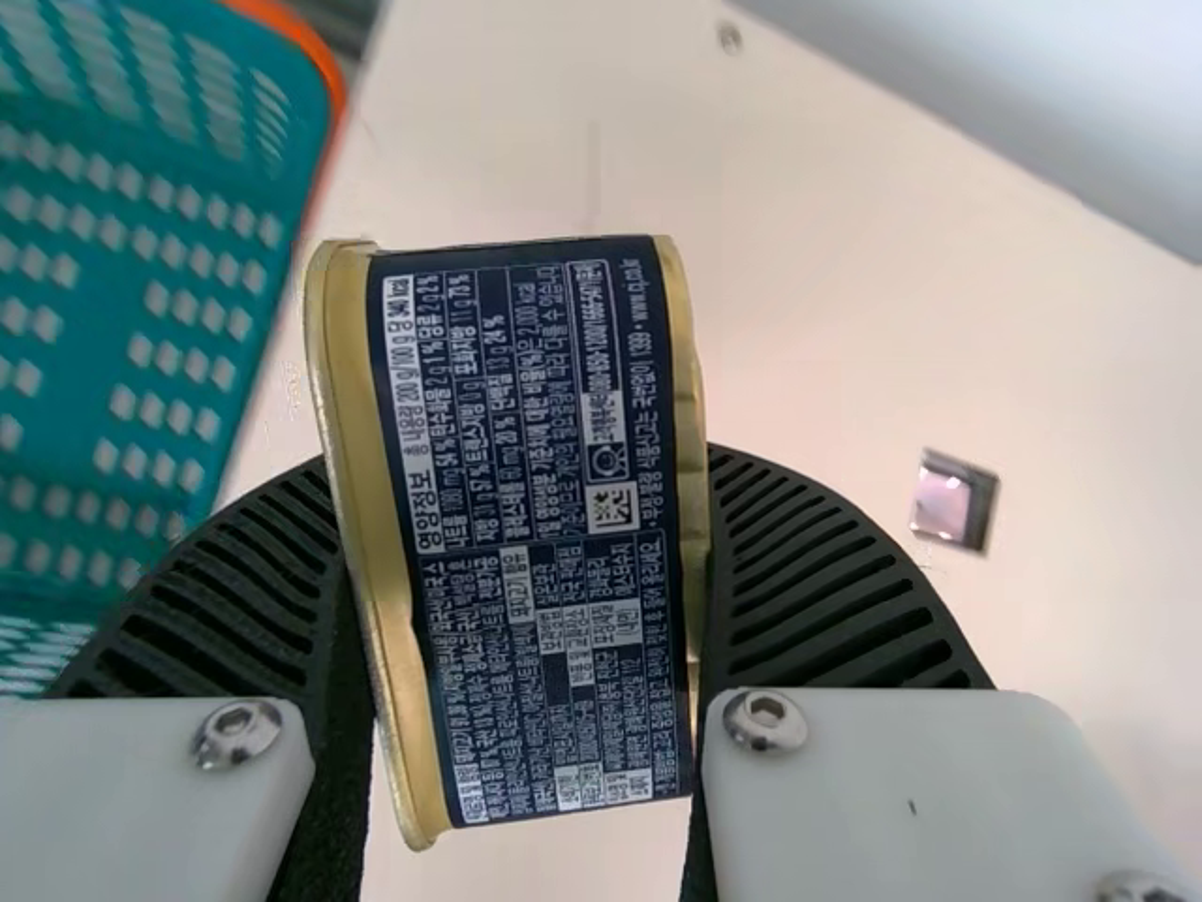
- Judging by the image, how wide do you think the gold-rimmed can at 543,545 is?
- 4.8cm
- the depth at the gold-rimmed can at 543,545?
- 9.7cm
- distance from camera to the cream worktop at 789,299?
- 40.8cm
